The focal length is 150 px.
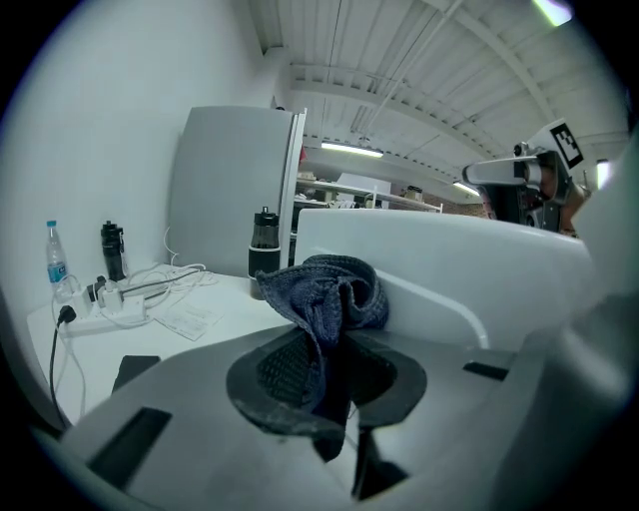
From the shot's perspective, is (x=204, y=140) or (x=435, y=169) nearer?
(x=204, y=140)

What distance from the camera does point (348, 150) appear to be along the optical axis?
251.5cm

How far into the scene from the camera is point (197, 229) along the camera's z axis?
533 millimetres

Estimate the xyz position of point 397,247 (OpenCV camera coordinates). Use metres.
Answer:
(0.056, -0.002, 0.102)

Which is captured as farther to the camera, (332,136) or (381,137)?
(332,136)

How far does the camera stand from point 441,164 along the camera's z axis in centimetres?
273.3

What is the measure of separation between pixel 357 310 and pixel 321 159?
3.847 m

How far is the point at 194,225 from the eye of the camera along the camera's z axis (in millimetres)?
526

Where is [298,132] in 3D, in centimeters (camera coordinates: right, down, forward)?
(-9.5, -50.6, 54.9)

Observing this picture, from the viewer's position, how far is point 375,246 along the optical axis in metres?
0.112

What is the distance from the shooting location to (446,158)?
7.949ft

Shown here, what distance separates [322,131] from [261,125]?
286.6 cm

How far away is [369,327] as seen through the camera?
9.4 centimetres

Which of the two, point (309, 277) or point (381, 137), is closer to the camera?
point (309, 277)

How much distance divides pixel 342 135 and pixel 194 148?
3106 mm

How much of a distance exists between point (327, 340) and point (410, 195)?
13.208 ft

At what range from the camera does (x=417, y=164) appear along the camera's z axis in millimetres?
3110
